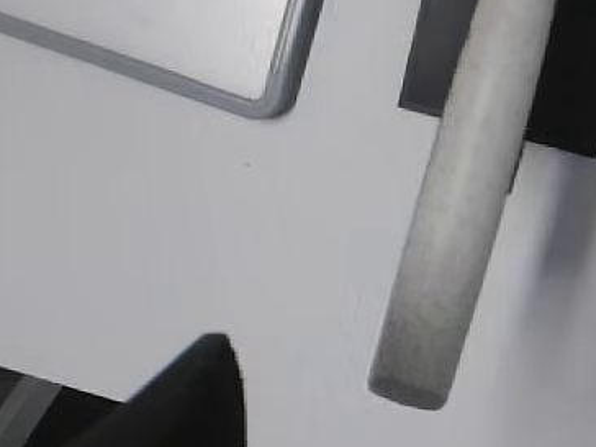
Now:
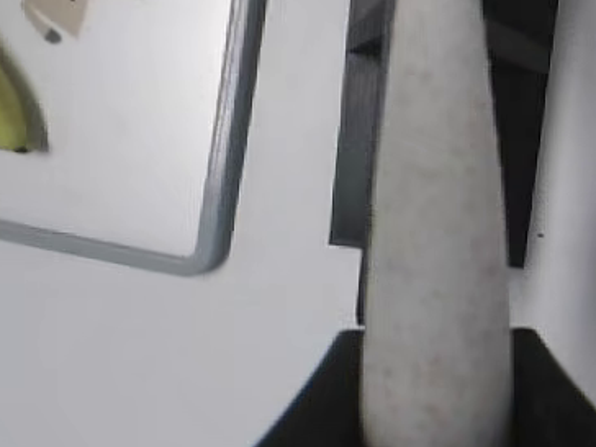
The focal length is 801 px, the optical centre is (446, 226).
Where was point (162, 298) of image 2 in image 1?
[224, 142]
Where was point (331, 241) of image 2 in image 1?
[401, 104]
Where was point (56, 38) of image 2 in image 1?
out of view
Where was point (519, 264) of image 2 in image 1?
[593, 153]
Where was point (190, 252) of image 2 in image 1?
[258, 96]
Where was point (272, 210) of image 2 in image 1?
[345, 66]
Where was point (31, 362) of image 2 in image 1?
[90, 187]
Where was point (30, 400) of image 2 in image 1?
[85, 224]
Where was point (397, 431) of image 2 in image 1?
moved
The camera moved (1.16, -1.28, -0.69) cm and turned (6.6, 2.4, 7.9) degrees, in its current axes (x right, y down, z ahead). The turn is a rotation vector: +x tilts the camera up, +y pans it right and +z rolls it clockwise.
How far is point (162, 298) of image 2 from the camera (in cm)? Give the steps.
Match in image 1: (224, 142)
Lens distortion: small
Corrected for the turn = (224, 142) rotated by (-6.6, -2.4, -7.9) degrees = (185, 268)
Disparity in y = 268 - 298 = -30 px
Pixels from centre = 268 - 226 = 42 px
Depth = (focal length * move down - pixels from centre * move ahead) / disparity = (801 * (-1.28) - 42 * (-0.69)) / (-30) = (-1025.28 - (-28.98)) / (-30) = -996.3 / (-30) = 33.2 cm
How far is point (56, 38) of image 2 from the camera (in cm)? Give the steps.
Match in image 1: out of view, so can't triangulate
Estimated depth: about 30.5 cm
